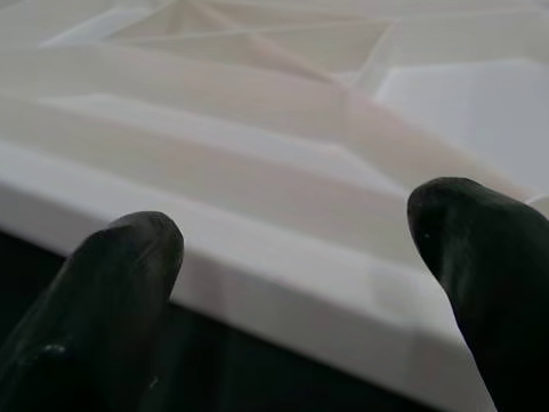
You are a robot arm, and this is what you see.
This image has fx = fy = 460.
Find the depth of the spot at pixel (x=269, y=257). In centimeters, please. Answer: 13.8
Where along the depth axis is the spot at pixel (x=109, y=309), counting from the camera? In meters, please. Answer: 0.067
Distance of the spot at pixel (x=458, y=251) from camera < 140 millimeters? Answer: yes
